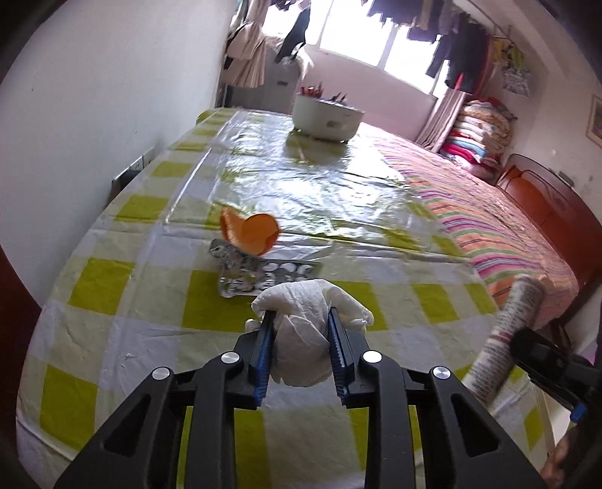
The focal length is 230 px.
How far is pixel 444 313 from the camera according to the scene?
21.4cm

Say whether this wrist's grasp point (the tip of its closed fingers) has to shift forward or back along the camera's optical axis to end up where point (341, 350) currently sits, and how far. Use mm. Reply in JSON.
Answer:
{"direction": "back", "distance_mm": 48}

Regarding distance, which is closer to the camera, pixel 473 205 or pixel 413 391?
pixel 413 391

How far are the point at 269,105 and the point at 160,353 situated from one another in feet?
6.799

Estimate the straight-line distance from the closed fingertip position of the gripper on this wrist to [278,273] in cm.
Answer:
6.2

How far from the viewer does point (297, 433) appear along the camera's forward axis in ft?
0.353

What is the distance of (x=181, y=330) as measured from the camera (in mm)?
138

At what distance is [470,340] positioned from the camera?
0.192 metres

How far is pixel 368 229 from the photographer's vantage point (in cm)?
29.8

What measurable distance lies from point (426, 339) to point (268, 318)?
0.163 metres

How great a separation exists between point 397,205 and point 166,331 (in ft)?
1.305

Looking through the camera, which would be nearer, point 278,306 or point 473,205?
point 278,306

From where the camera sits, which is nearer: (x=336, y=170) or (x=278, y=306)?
(x=278, y=306)

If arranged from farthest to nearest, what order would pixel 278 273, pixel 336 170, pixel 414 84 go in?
pixel 414 84 → pixel 336 170 → pixel 278 273

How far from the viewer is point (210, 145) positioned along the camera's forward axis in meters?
0.391

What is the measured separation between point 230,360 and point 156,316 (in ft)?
0.328

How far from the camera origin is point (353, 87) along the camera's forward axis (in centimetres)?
200.1

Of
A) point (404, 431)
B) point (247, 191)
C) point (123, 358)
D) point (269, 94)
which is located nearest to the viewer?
point (404, 431)

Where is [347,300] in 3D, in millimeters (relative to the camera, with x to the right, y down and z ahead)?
(26, 25, 123)

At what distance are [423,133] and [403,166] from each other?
2360 mm

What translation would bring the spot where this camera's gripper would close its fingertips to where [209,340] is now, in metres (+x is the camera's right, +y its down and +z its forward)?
(-0.061, 0.023, 0.009)

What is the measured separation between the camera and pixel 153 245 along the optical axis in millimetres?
183

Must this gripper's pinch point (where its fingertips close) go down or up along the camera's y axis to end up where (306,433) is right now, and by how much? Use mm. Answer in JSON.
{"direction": "down", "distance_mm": 73}

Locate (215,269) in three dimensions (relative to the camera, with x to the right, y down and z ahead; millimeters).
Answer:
(-72, 12, 185)

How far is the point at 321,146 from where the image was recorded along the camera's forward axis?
1.789 ft

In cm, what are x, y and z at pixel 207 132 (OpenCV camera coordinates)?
(-22.0, -28.8, 45.3)

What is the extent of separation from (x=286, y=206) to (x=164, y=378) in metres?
0.249
